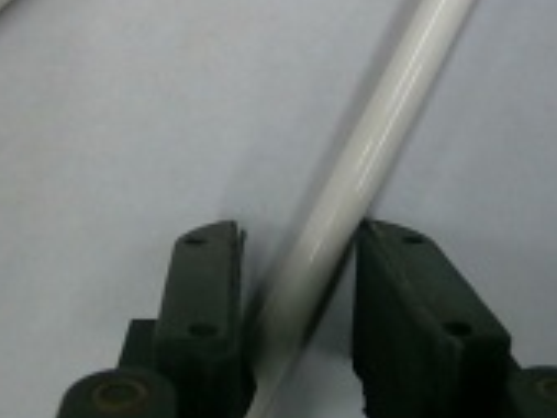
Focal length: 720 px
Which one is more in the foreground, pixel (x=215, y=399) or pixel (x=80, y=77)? pixel (x=215, y=399)
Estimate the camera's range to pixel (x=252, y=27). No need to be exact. roughly 10 cm
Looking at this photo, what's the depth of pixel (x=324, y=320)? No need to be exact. roughly 11 cm
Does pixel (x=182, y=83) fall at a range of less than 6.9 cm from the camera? no
